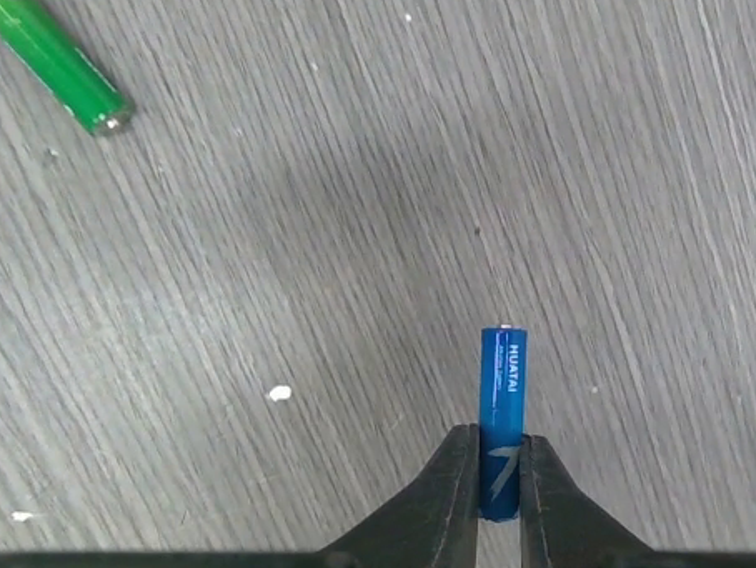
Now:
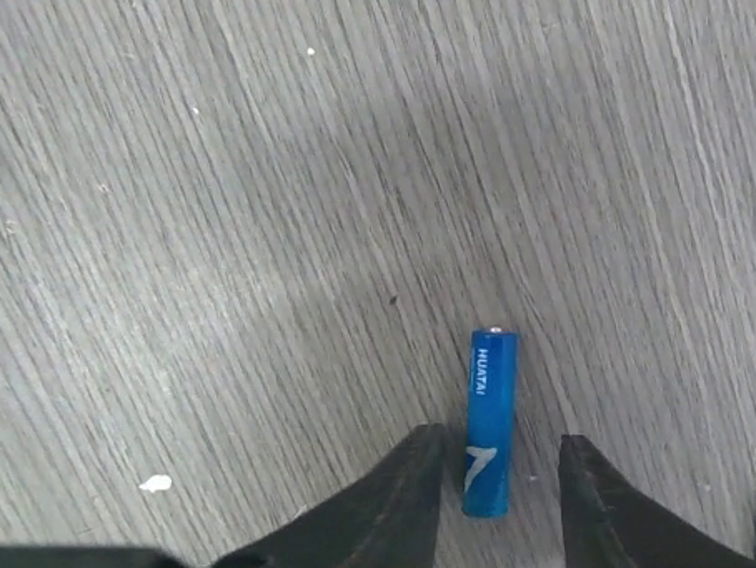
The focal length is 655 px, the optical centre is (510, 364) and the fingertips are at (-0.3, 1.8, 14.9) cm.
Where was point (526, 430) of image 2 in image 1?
[588, 347]
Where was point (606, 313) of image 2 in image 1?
[652, 245]
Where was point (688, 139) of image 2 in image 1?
[715, 94]
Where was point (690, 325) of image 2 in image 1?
[721, 255]
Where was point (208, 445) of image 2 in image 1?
[323, 359]
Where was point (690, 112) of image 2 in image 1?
[716, 72]
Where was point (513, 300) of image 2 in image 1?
[575, 231]
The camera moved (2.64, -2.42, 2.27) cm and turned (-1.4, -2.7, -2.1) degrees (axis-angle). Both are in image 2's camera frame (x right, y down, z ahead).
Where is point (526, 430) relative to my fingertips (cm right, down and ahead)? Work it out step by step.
Match in image 1: (588, 347)
Lens distortion: small
With the camera's turn undone = (588, 347) rotated by (1.4, 2.7, 2.1) degrees = (620, 334)
Disparity in y = 334 - 430 = -96 px
Pixels from centre = 334 - 364 = -30 px
Depth = (focal length * move down - pixels from centre * move ahead) / disparity = (655 * (-2.42) - (-30) * 2.27) / (-96) = (-1585.1 - (-68.1)) / (-96) = -1517 / (-96) = 15.8 cm
Right of the camera = (x - centre x) * depth / focal length = (526 - 510) * 15.8 / 655 = 0.4 cm
Down from the camera = (y - centre y) * depth / focal length = (430 - 364) * 15.8 / 655 = 1.6 cm
Offset = (right, down, depth) - fingertips = (0.4, 1.6, 15.8) - (-0.3, 1.8, 14.9) = (0.7, -0.2, 0.9) cm
Between the fingers? maybe
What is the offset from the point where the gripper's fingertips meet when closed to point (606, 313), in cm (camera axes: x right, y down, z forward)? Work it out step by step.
Match in image 1: (652, 245)
Lens distortion: small
With the camera's turn undone = (652, 245) rotated by (1.4, 2.7, 2.1) degrees = (690, 233)
Disparity in x = 690 - 606 = 84 px
Pixels from centre = 690 - 510 = 180 px
Depth = (focal length * move right - pixels from centre * move ahead) / disparity = (655 * 2.64 - 180 * 2.27) / 84 = (1729.2 - 408.6) / 84 = 1320.6 / 84 = 15.7 cm
Right of the camera = (x - centre x) * depth / focal length = (606 - 510) * 15.7 / 655 = 2.3 cm
Down from the camera = (y - centre y) * depth / focal length = (313 - 364) * 15.7 / 655 = -1.2 cm
Offset = (right, down, depth) - fingertips = (2.3, -1.2, 15.7) - (-0.3, 1.8, 14.9) = (2.6, -3.0, 0.8) cm
Between the fingers? no
